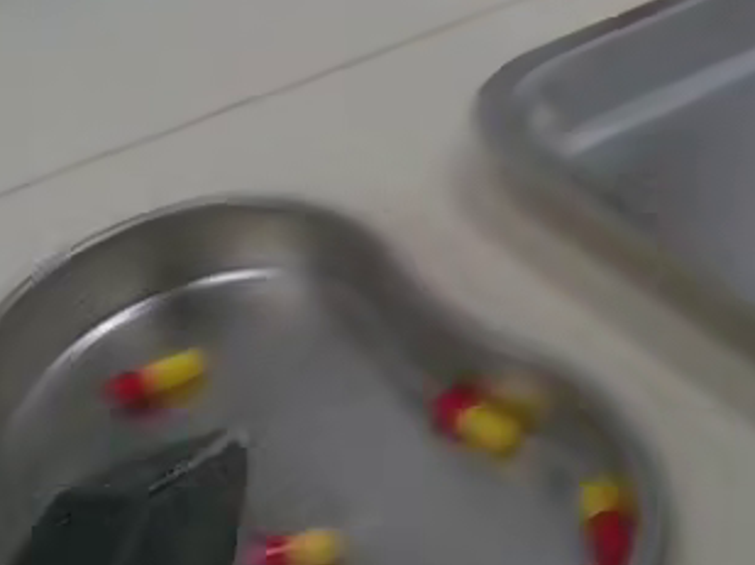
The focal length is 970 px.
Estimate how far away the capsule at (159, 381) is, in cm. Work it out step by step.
Actual size ≈ 2.1 cm
Edges: (110, 398), (205, 367)
Apparent size = sqrt((205 - 110)^2 + (398 - 367)^2) = 100 px
Distance = focal length * actual size / apparent size = 970 * 2.1 / 100 = 20.4 cm
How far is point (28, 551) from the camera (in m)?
0.069
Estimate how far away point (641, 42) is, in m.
0.301
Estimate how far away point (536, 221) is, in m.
0.258
